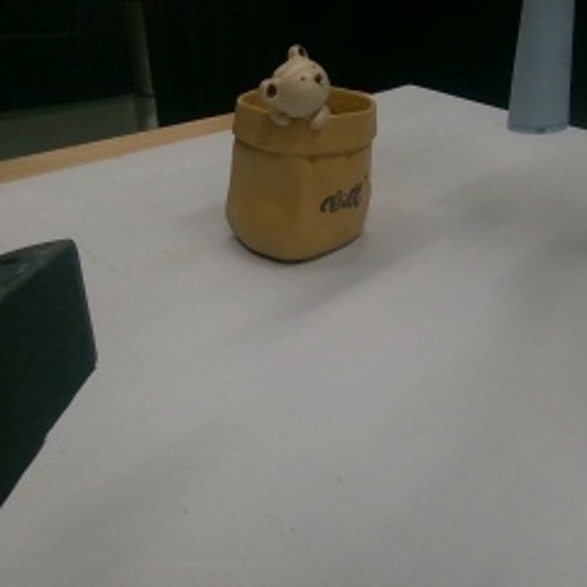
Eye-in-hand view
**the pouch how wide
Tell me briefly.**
That'd be about 0.072 m.

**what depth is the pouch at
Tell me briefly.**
It's about 0.263 m away.

